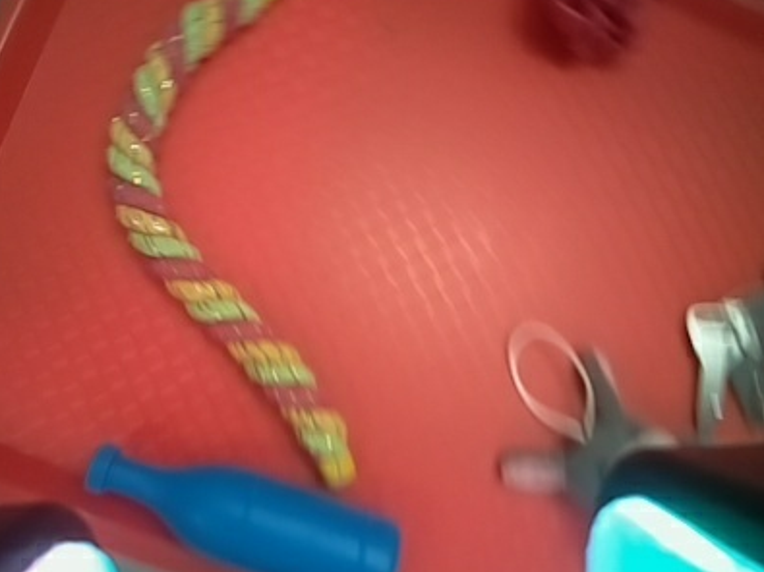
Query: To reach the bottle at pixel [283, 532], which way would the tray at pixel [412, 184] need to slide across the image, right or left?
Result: left
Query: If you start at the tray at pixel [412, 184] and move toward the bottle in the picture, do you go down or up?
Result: down
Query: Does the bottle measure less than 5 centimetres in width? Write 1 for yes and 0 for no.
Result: 1
